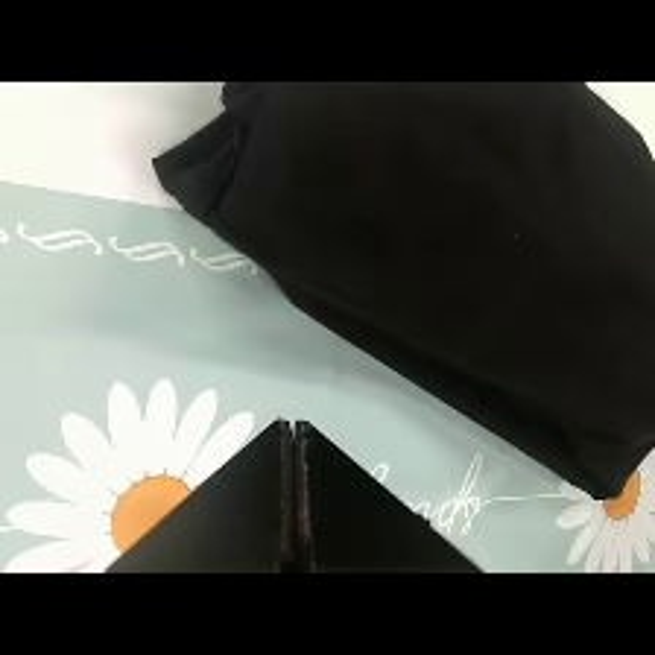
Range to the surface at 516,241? 382 mm
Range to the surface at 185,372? 299 mm
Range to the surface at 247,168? 305 mm
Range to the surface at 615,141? 405 mm
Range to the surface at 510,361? 388 mm
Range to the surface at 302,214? 320 mm
